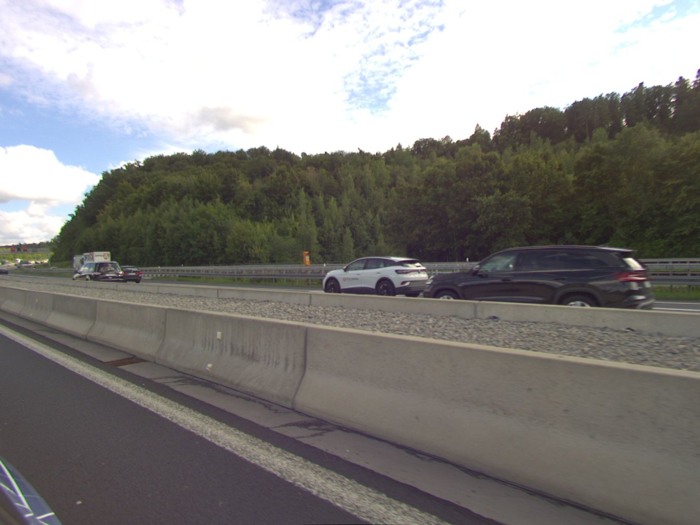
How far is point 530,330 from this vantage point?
4.83m

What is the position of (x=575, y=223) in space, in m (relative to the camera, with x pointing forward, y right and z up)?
(47.37, 24.65, 4.14)

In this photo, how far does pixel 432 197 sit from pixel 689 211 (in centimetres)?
2328

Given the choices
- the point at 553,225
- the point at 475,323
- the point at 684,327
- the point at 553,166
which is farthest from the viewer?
the point at 553,225

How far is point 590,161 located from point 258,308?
47081mm

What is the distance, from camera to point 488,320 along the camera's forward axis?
18.2 feet

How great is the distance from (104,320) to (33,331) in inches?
141

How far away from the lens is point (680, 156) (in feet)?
126

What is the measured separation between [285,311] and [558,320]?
13.6 feet

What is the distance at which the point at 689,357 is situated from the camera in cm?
348

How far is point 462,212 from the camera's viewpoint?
5019 centimetres

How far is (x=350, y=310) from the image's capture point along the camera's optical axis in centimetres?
732

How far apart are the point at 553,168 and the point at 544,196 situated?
3091mm

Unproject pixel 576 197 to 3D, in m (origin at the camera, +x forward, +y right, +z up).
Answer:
(48.30, 25.28, 7.01)

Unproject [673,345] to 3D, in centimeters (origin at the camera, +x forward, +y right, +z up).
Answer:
(390, 292, -73)

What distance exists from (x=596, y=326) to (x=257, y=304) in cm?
606

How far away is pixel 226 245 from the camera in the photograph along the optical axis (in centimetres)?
7912

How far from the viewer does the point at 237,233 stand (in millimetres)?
76077

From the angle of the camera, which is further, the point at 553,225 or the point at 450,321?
the point at 553,225

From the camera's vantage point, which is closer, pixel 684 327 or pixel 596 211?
pixel 684 327

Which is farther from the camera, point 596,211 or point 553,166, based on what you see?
point 553,166

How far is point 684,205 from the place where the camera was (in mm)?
37646

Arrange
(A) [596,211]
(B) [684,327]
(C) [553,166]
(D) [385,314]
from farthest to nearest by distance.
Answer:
(C) [553,166] → (A) [596,211] → (D) [385,314] → (B) [684,327]
